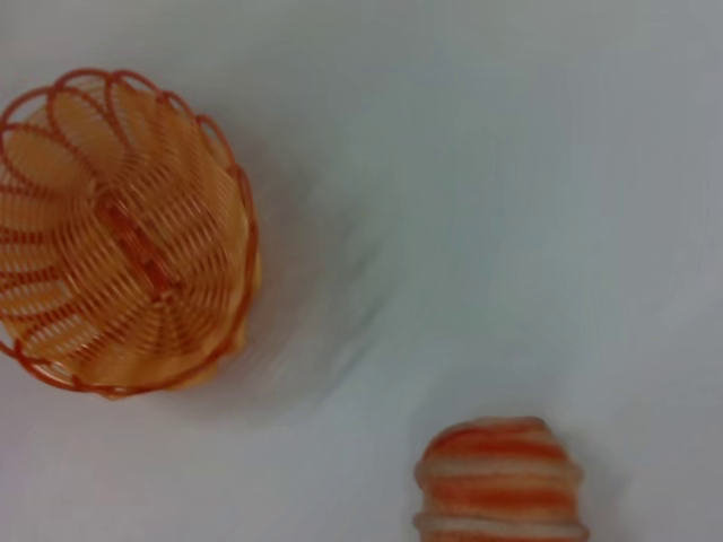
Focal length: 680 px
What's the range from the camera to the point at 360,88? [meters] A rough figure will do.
0.37
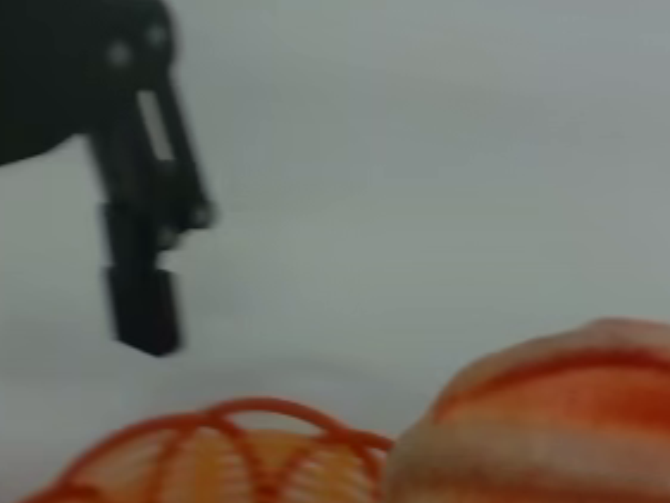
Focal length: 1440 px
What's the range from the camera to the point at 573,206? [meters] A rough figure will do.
0.44
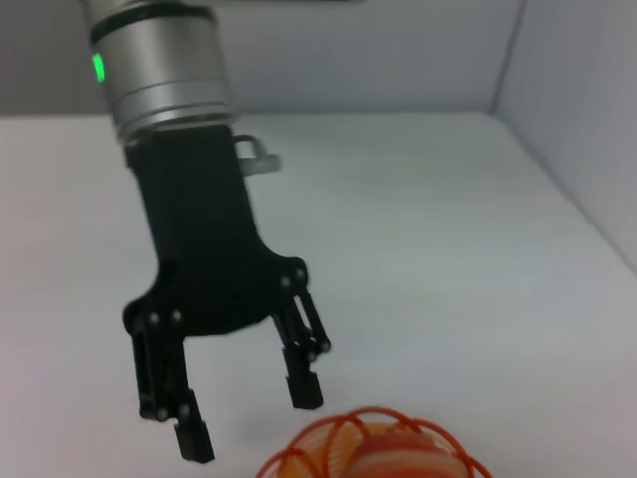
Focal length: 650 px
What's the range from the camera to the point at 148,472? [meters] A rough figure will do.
0.35
